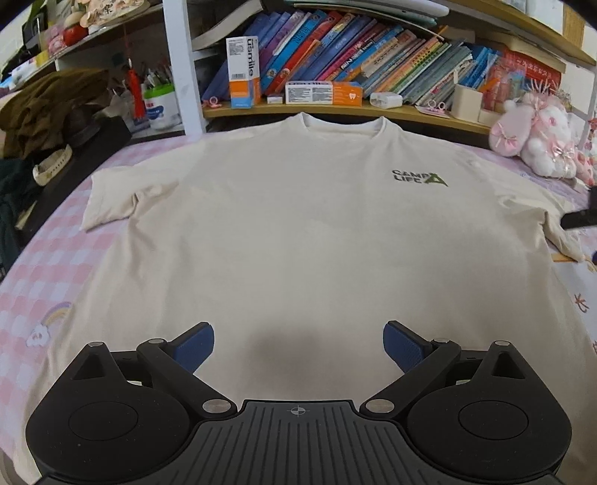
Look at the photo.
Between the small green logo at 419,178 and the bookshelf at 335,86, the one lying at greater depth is the bookshelf.
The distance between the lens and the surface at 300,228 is 0.270 m.
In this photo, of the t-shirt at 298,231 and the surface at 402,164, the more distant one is the surface at 402,164.
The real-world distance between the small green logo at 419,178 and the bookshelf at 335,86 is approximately 0.250 m.
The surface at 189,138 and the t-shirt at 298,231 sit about 0.355 m from each other.
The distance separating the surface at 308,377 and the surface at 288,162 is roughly 0.288 m.
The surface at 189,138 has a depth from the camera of 0.470 m.
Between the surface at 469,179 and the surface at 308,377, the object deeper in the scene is the surface at 469,179.
